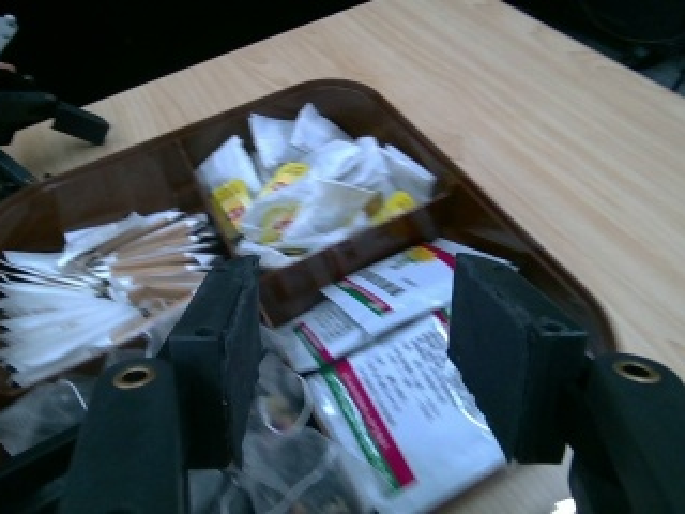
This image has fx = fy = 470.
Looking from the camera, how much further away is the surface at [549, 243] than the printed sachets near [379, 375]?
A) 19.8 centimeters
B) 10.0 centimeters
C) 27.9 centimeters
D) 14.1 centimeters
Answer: B) 10.0 centimeters
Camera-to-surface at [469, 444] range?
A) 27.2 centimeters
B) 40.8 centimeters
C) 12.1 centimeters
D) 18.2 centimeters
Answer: D) 18.2 centimeters
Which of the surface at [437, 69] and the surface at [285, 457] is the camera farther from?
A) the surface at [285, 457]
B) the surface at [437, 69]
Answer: B) the surface at [437, 69]
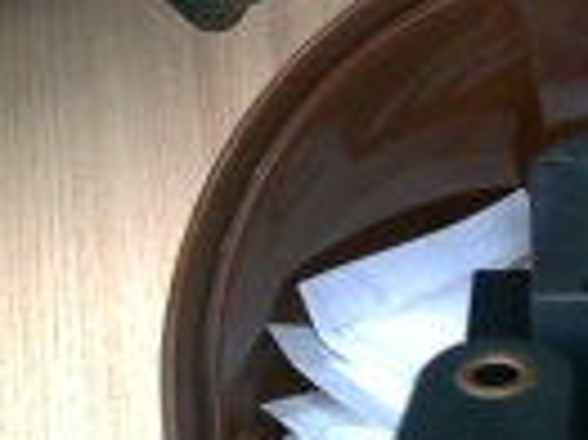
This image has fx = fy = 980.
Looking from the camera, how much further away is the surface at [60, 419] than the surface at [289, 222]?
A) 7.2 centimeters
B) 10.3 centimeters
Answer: A) 7.2 centimeters
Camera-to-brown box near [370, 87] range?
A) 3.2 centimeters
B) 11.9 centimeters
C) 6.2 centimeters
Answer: B) 11.9 centimeters
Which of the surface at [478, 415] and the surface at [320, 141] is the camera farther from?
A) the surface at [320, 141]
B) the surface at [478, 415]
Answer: A) the surface at [320, 141]
